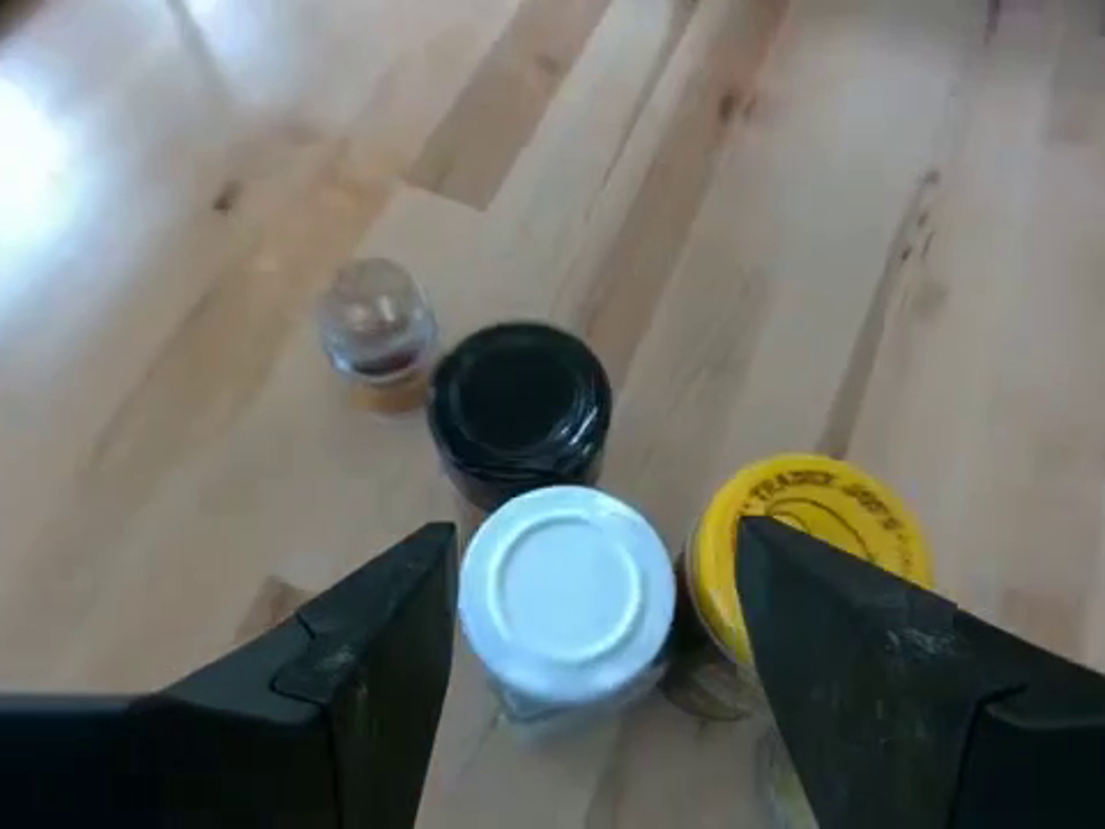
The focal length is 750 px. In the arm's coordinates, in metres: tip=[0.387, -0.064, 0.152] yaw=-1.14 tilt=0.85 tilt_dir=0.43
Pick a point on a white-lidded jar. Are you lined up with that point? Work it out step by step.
White-lidded jar: at (565, 572)
Going straight down, the gripper lands at: (573, 627)
Offset right in the picture ≈ -0.001 m
Offset up in the picture ≈ 0.012 m
Picture right, in the arm's axes = (cos(yaw), sin(yaw)) = (cos(-1.14), sin(-1.14)) = (0.418, -0.909)
Picture up, in the arm's axes = (-sin(yaw), cos(yaw)) = (0.909, 0.418)
Move = offset right · picture right + offset up · picture up = -0.001 · (0.418, -0.909) + 0.012 · (0.909, 0.418) = (0.010, 0.006) m
Target = tip + move = (0.387, -0.064) + (0.010, 0.006) = (0.397, -0.058) m
Distance to move = √(0.010² + 0.006²) = 0.012 m
Lined up (within 0.02 m)? 0.012 < 0.02, so yes
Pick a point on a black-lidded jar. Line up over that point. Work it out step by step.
Black-lidded jar: at (519, 390)
Going straight down, the gripper lands at: (573, 627)
Offset right in the picture ≈ -0.011 m
Offset up in the picture ≈ 0.057 m
Picture right, in the arm's axes = (cos(yaw), sin(yaw)) = (cos(-1.14), sin(-1.14)) = (0.418, -0.909)
Picture up, in the arm's axes = (-sin(yaw), cos(yaw)) = (0.909, 0.418)
Move = offset right · picture right + offset up · picture up = -0.011 · (0.418, -0.909) + 0.057 · (0.909, 0.418) = (0.047, 0.034) m
Target = tip + move = (0.387, -0.064) + (0.047, 0.034) = (0.434, -0.030) m
Distance to move = √(0.047² + 0.034²) = 0.058 m
Already lined up (within 0.02 m)? 0.058 ≥ 0.02, so no
